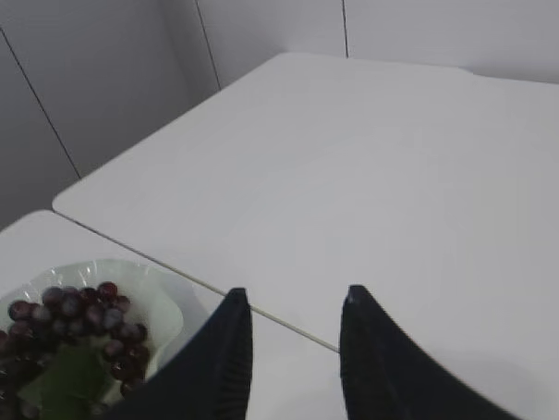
What's the lateral misalignment of the grapes at (65, 319) relative to the jaws? -> Left: 8 in.
How deep is the grapes at (65, 319) relative to the fingertips, in the gripper's pointing direction? -> 10 in.
